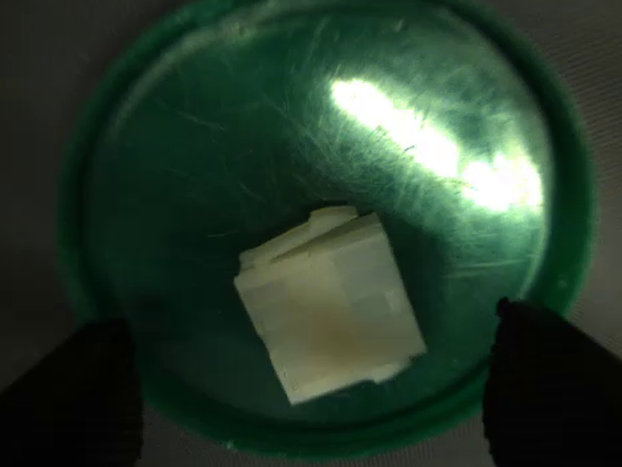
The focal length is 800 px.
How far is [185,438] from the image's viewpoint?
0.133 m

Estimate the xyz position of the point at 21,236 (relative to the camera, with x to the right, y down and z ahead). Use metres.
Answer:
(-0.042, 0.000, 0.117)

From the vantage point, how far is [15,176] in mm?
113

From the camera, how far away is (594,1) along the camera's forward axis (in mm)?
108

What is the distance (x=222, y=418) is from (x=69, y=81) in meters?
0.058

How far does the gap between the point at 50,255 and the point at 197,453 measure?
0.041 meters

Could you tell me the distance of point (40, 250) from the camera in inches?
4.70

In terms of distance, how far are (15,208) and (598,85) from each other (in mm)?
84

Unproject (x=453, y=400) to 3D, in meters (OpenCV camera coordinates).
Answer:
(0.023, 0.027, 0.131)

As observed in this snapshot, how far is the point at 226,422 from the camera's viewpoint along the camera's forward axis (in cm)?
13.0

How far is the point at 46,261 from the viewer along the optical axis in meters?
0.120

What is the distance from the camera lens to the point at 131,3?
0.343 ft

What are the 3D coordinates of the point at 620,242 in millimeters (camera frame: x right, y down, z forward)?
(46, 1, 122)

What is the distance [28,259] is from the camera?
0.120 meters

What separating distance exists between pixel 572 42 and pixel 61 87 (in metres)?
0.069

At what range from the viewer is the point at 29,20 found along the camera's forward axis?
0.105 meters
